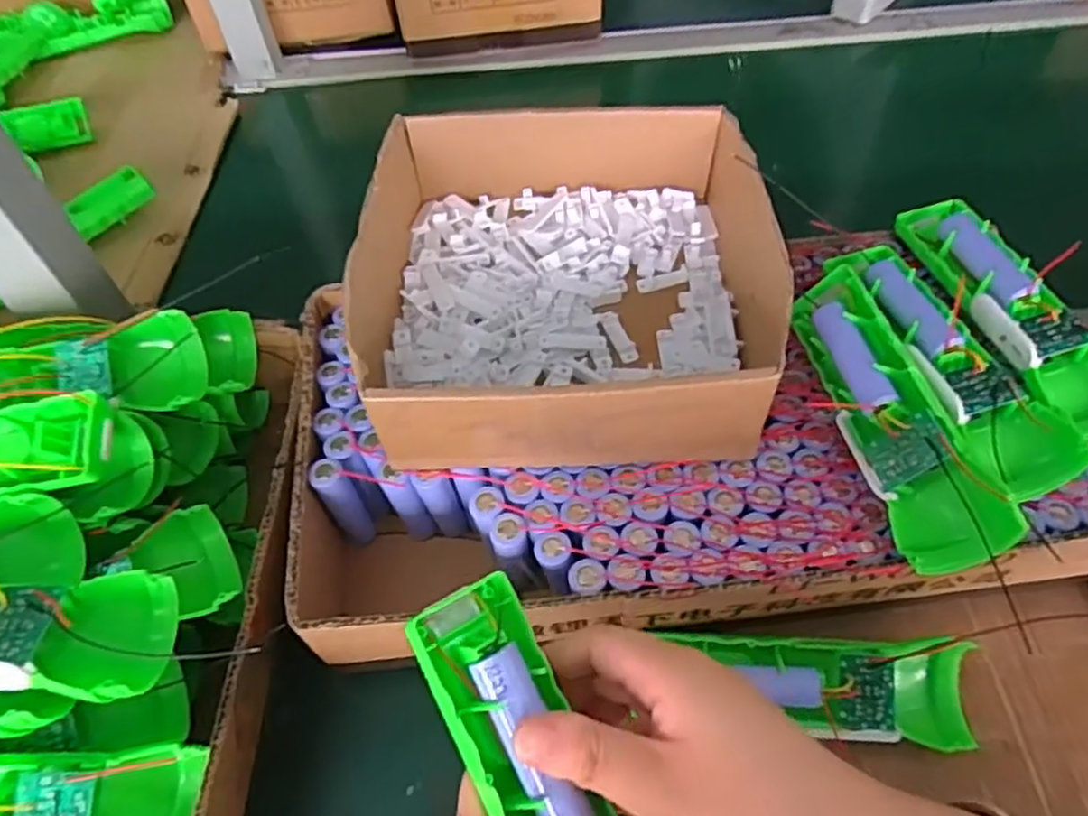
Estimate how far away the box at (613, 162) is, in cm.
39.9
